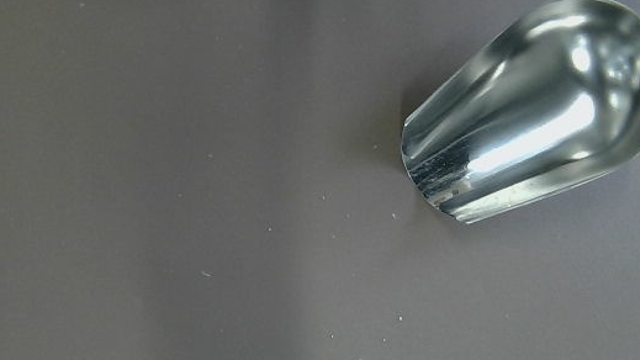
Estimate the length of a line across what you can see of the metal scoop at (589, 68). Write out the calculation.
Real size ≈ 9.4 cm
Edge pixels: (556, 1), (633, 156)
Size in pixels = √((633 - 556)² + (156 - 1)²) = 173 px
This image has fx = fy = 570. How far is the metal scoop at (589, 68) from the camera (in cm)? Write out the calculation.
Distance = focal length × real size / size in pixels = 570 × 9.4 / 173 = 31.0 cm
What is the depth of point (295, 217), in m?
0.343
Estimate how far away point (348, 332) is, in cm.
34.7
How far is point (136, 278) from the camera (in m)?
0.343
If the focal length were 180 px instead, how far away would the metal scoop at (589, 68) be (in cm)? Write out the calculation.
Distance = focal length × real size / size in pixels = 180 × 9.4 / 173 = 9.8 cm
